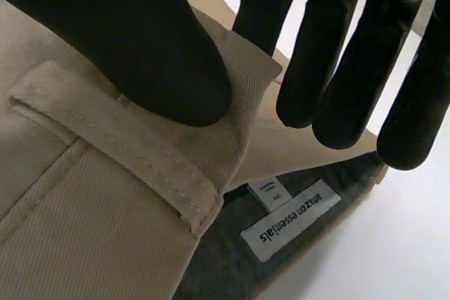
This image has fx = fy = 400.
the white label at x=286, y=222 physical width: 1.6 cm.
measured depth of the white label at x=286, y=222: 20.4 cm.
